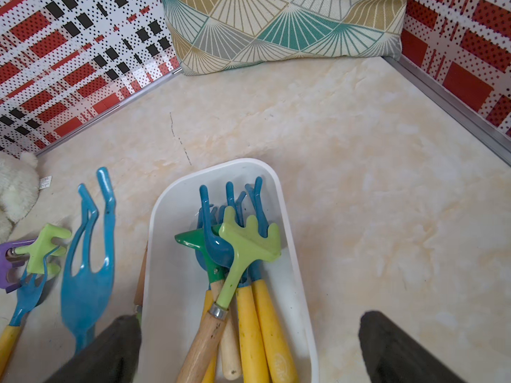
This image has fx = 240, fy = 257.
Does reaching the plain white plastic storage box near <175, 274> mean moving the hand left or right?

left

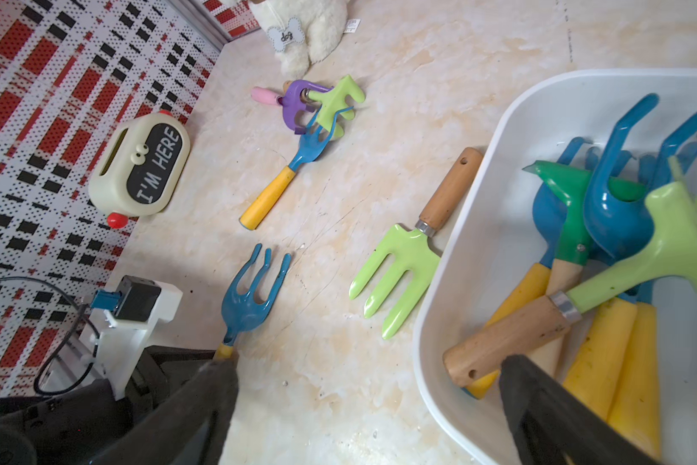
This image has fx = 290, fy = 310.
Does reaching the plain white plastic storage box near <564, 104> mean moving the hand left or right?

right

